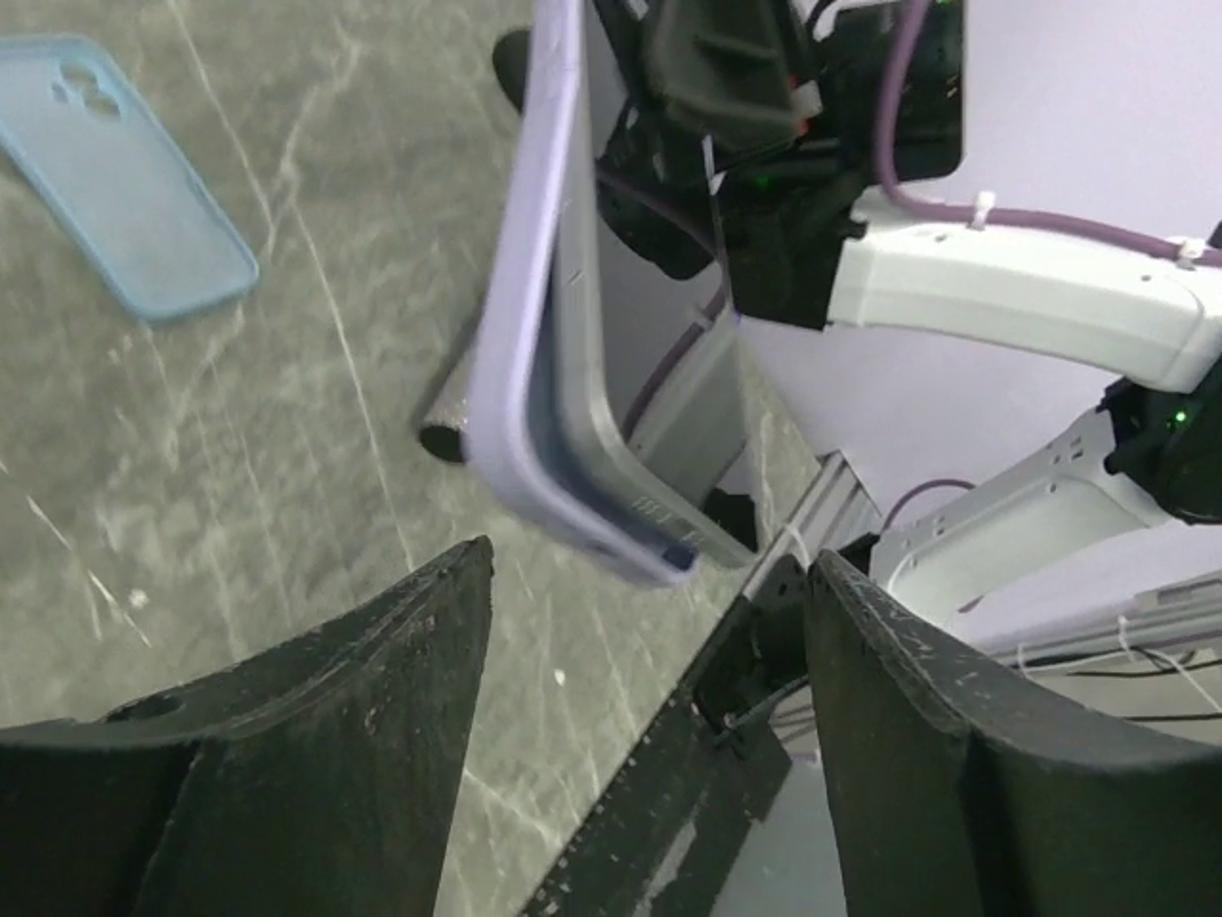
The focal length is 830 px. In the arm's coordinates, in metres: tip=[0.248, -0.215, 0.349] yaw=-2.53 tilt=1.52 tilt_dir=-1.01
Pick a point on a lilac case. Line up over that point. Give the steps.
Lilac case: at (524, 463)
Spot straight below the gripper: (145, 823)
Offset right in the picture ≈ -0.029 m (as if seen from straight overhead; perspective puts the point's pixel right of the landing spot)
Offset up in the picture ≈ 0.007 m
Picture right, in the arm's axes = (cos(yaw), sin(yaw)) = (cos(-2.53), sin(-2.53)) = (-0.819, -0.574)
Picture up, in the arm's axes = (-sin(yaw), cos(yaw)) = (0.574, -0.819)
Move = offset right · picture right + offset up · picture up = -0.029 · (-0.819, -0.574) + 0.007 · (0.574, -0.819) = (0.028, 0.011) m
Target = tip + move = (0.248, -0.215) + (0.028, 0.011) = (0.276, -0.204) m
Distance to move = √(0.028² + 0.011²) = 0.030 m
Already lined up (within 0.02 m)? 0.030 ≥ 0.02, so no
